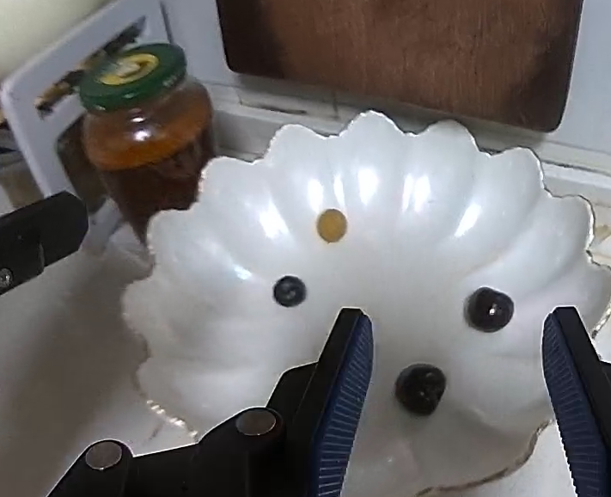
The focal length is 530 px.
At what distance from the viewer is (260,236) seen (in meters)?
0.392

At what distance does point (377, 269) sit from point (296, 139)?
0.372 feet

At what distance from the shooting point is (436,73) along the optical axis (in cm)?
32.4

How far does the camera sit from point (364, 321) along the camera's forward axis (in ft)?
0.393

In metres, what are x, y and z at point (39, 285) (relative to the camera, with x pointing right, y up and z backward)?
(-0.241, -0.039, -0.433)

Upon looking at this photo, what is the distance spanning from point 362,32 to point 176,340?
0.757 feet

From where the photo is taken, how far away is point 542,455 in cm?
26.3

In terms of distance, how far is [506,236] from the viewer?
13.71 inches

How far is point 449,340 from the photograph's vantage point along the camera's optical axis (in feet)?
1.057

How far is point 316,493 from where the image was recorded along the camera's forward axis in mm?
76

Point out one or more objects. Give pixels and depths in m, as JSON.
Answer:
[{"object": "dark grape", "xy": [491, 308], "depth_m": 0.306}, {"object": "small amber fruit", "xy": [330, 224], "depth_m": 0.391}, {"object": "green-lidded jar", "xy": [147, 130], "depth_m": 0.346}, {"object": "white shell-shaped dish", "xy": [244, 336], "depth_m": 0.349}, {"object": "blueberry", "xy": [289, 291], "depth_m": 0.356}]

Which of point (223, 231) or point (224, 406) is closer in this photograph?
point (224, 406)

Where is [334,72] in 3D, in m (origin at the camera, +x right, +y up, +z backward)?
(0.018, 0.125, -0.368)

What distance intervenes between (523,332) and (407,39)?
0.659 ft

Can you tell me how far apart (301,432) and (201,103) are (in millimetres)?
319

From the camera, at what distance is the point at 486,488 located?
25.9cm

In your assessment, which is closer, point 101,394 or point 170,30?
point 101,394
